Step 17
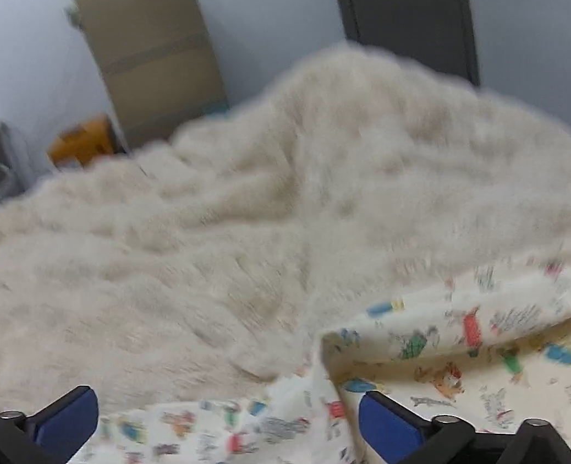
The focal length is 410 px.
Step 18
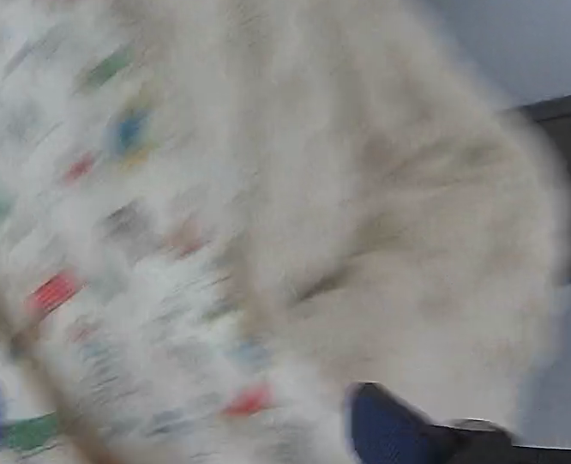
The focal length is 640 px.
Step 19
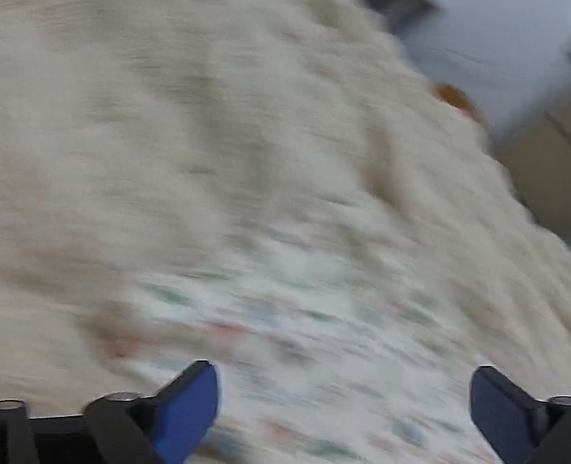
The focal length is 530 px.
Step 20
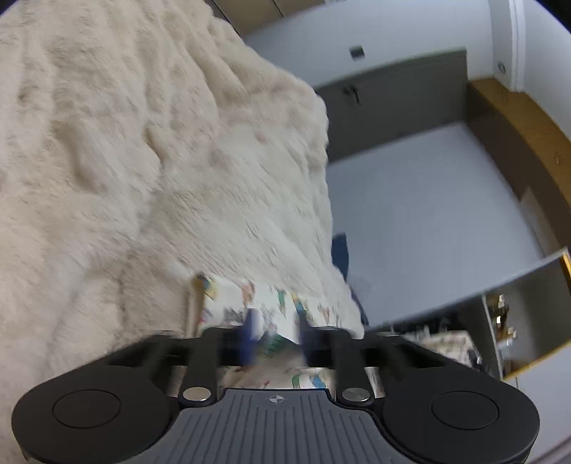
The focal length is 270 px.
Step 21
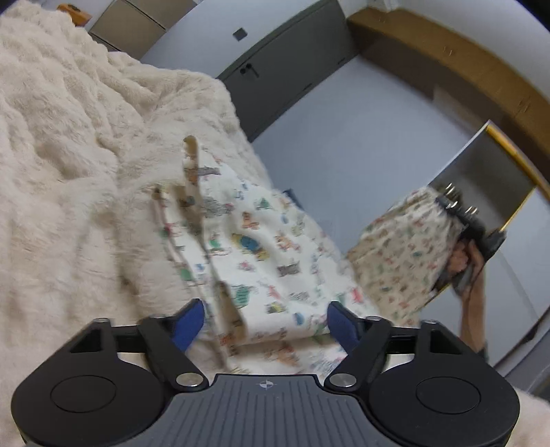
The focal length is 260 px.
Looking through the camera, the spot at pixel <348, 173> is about 2142 millimetres away.
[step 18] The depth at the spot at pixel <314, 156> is 409 millimetres.
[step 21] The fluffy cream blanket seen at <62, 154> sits 229 millimetres from the camera.
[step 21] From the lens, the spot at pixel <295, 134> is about 2473 millimetres away.
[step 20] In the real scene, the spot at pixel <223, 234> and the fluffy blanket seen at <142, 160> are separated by 102 millimetres, point to point.
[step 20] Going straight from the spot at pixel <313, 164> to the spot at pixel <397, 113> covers 2085 millimetres.
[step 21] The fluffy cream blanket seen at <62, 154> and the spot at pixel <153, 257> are 197 millimetres apart.
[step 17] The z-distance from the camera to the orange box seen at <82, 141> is 1359 millimetres.
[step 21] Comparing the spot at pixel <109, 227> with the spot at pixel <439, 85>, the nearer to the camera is the spot at pixel <109, 227>.
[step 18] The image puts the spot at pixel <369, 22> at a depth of 579 millimetres.
